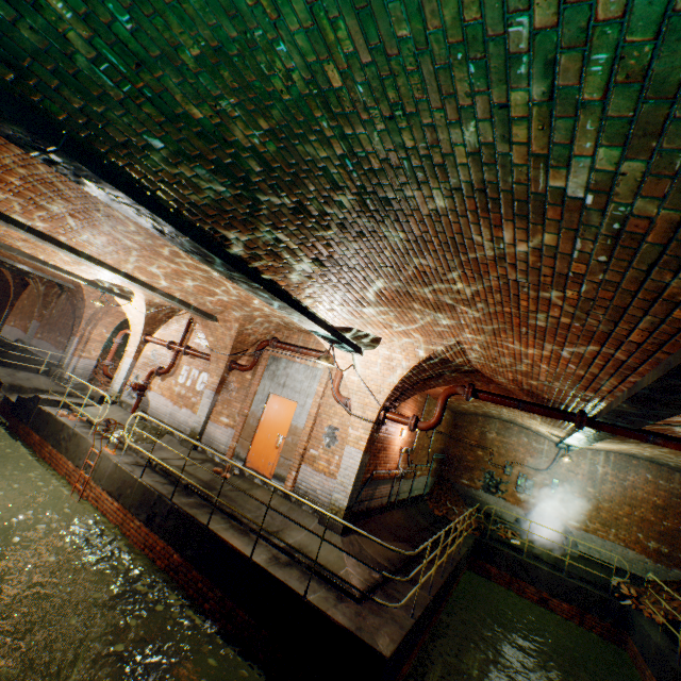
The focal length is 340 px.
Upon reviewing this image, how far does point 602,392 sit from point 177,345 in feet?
40.5

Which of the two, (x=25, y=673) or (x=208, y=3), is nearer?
(x=208, y=3)

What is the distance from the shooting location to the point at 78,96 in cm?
238

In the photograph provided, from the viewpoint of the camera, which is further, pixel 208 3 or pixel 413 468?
pixel 413 468

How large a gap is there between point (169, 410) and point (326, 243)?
34.2 ft

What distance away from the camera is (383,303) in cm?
509

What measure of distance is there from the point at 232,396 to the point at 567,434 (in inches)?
409

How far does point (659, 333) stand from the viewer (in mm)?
2838

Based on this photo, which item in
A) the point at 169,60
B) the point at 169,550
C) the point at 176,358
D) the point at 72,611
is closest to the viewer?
the point at 169,60

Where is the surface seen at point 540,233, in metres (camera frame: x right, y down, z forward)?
(1.43, -0.77, 2.44)

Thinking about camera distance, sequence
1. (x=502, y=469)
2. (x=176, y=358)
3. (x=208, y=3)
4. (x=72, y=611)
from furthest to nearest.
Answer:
(x=502, y=469) > (x=176, y=358) > (x=72, y=611) > (x=208, y=3)

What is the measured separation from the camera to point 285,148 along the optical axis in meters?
2.54

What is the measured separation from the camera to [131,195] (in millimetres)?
3180

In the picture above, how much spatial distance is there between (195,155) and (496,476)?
55.2ft

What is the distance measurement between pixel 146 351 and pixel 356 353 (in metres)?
9.89

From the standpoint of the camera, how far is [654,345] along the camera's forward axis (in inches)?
120

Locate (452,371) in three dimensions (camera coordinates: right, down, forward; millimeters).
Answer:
(2599, 727, 7883)

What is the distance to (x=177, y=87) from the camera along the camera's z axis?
2.22 meters

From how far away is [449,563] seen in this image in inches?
365

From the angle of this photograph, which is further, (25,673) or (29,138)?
(25,673)

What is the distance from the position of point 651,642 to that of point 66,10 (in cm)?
1509

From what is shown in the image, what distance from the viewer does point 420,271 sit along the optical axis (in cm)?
382

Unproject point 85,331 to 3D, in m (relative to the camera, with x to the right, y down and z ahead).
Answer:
(-11.88, -0.42, 15.88)
